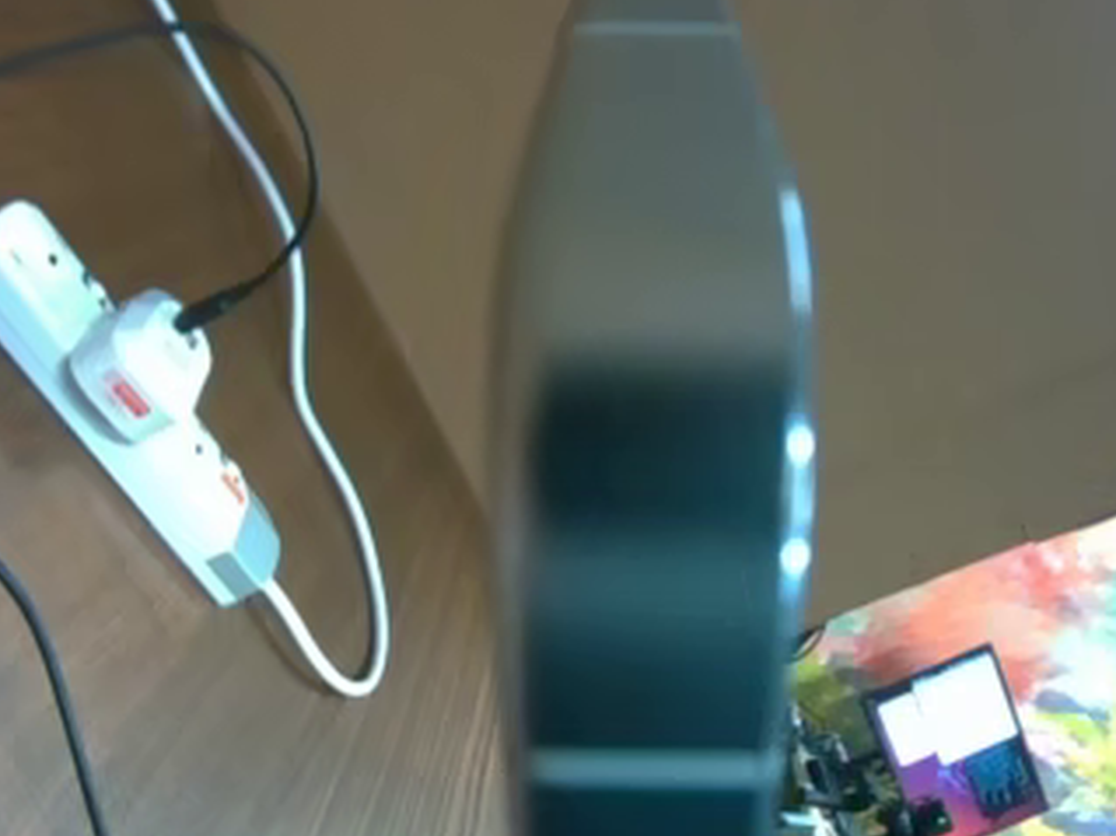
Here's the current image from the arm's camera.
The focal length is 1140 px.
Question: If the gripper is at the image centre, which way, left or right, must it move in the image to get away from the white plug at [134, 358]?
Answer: right

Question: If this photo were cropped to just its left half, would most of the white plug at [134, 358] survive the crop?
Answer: yes

